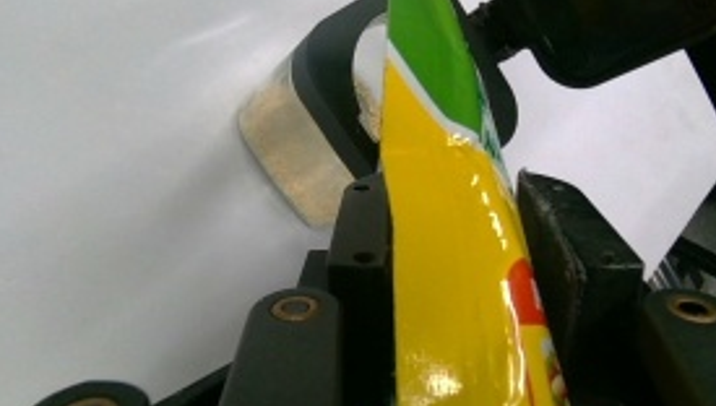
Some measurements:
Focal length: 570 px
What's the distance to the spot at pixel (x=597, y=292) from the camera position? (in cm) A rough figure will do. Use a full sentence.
In camera coordinates, the spot at pixel (x=597, y=292) has a depth of 8 cm.
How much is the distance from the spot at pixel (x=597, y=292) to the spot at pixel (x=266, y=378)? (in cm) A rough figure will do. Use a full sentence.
As the crow flies, the spot at pixel (x=597, y=292) to the spot at pixel (x=266, y=378) is 5 cm.
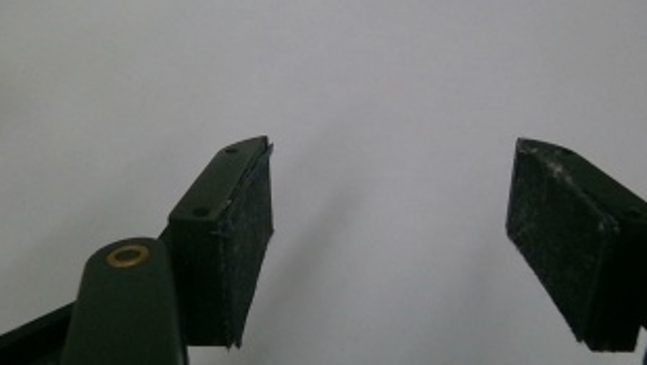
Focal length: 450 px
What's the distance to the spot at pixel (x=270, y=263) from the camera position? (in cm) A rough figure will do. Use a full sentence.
In camera coordinates, the spot at pixel (x=270, y=263) has a depth of 15 cm.
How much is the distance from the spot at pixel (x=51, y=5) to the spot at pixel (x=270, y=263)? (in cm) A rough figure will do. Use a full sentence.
As the crow flies, the spot at pixel (x=51, y=5) to the spot at pixel (x=270, y=263) is 13 cm.
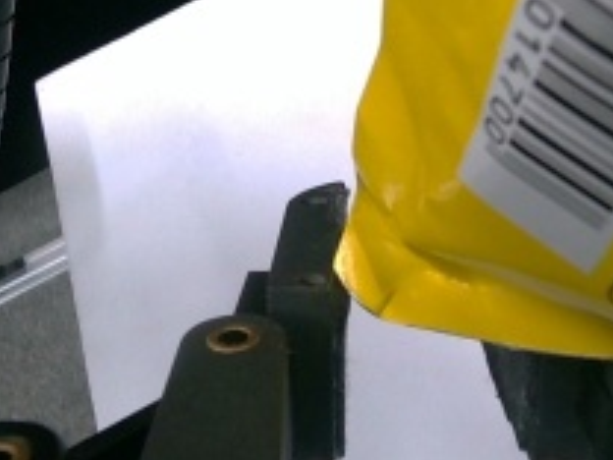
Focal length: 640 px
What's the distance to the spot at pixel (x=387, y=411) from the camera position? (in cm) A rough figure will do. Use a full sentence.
In camera coordinates, the spot at pixel (x=387, y=411) has a depth of 20 cm.
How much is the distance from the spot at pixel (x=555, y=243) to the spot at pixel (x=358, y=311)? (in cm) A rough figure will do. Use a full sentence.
As the crow flies, the spot at pixel (x=555, y=243) to the spot at pixel (x=358, y=311) is 17 cm.
